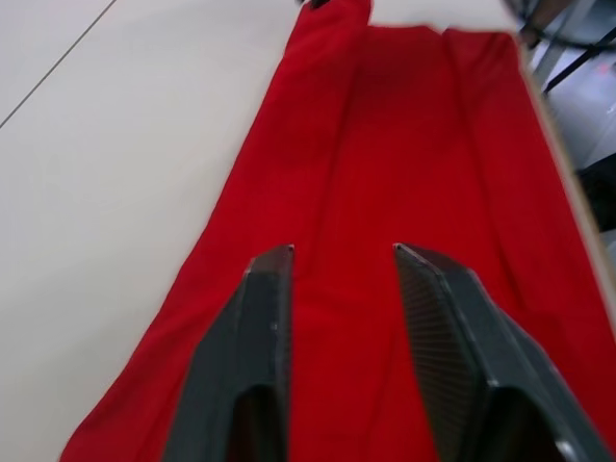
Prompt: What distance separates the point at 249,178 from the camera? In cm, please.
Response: 26.1 cm

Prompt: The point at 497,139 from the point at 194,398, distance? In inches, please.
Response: 11.5 in

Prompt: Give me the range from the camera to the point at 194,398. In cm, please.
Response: 5.8 cm

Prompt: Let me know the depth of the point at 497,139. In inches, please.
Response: 11.4 in

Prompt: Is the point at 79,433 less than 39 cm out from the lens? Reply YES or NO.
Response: YES

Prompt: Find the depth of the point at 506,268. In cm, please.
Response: 22.5 cm

